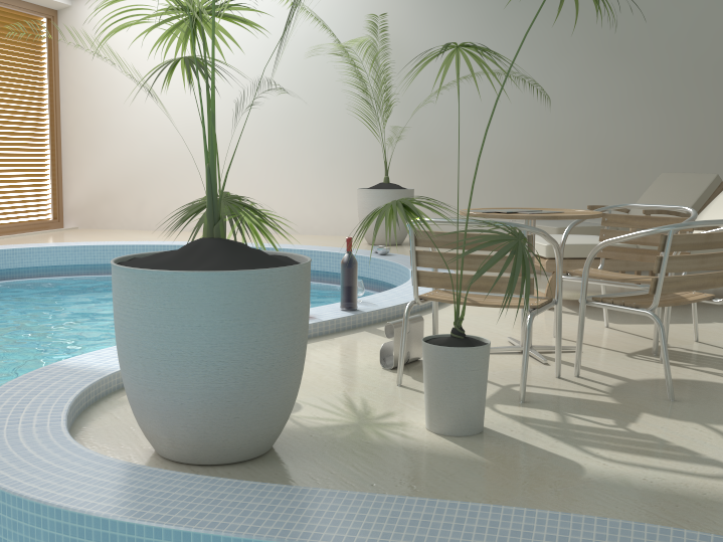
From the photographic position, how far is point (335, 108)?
11268 millimetres

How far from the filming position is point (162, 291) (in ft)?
8.69

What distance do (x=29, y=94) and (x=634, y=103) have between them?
7.84 metres

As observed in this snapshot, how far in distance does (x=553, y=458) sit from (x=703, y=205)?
18.8 feet

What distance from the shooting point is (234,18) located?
401 cm

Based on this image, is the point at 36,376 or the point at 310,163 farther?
the point at 310,163

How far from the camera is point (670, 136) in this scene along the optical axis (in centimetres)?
1036

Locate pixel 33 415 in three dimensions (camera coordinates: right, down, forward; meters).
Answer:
(-1.15, 0.51, 3.08)

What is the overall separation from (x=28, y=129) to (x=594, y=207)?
7691mm

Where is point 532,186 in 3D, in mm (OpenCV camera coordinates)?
(2048, -1016, 10800)

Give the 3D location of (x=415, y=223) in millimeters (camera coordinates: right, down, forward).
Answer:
(213, -187, 3524)

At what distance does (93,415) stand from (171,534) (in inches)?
52.0

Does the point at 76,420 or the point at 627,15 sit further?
the point at 627,15

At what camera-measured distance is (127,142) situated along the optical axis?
12028 mm

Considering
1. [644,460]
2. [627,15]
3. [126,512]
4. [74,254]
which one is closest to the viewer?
[126,512]

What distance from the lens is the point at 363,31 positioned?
11.1 m

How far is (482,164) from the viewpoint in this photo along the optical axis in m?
10.9

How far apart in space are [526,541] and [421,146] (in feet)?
30.2

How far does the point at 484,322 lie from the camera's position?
17.9ft

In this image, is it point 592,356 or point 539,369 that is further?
point 592,356

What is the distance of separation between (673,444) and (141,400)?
1813 millimetres

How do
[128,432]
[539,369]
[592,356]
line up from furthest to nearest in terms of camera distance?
[592,356]
[539,369]
[128,432]

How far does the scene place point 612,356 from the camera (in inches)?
179
